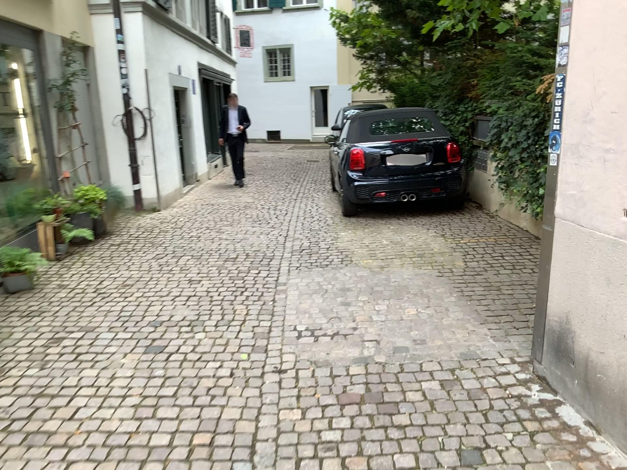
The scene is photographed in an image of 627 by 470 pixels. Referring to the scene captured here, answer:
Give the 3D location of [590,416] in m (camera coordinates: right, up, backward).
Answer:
(1.27, -0.81, -2.34)

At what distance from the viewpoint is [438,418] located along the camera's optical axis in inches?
97.0

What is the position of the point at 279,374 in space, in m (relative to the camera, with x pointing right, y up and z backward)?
(-0.16, -0.79, -2.95)

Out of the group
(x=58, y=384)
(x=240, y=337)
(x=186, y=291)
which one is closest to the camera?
(x=58, y=384)

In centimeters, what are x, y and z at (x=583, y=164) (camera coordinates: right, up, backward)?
(122, 32, -231)

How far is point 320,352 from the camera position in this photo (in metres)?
3.19

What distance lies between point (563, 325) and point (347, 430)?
1.16 meters

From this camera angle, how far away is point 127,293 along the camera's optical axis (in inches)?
168

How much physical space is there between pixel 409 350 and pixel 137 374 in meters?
1.60

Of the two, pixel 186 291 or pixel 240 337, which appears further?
pixel 186 291

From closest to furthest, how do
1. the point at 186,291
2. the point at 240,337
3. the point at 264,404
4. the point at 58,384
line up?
1. the point at 264,404
2. the point at 58,384
3. the point at 240,337
4. the point at 186,291

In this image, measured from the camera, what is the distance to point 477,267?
465 cm

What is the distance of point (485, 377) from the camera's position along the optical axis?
2.79 m

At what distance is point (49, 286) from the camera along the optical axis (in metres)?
4.45

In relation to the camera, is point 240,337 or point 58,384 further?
point 240,337

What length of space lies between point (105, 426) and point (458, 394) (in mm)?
1743

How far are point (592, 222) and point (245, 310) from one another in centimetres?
245

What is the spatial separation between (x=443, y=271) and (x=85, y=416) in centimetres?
309

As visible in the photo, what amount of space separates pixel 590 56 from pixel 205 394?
2.44 m

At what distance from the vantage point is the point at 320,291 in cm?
423

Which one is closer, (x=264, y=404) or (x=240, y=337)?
(x=264, y=404)

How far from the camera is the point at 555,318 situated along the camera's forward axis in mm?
2584

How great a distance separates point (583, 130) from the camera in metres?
2.29
